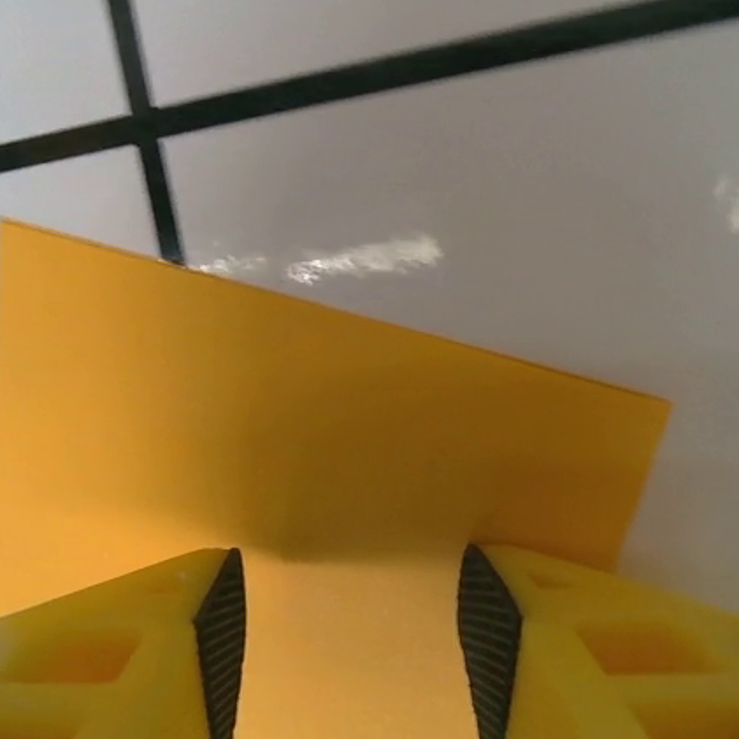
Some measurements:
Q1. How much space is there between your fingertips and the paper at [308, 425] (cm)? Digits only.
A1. 2.2

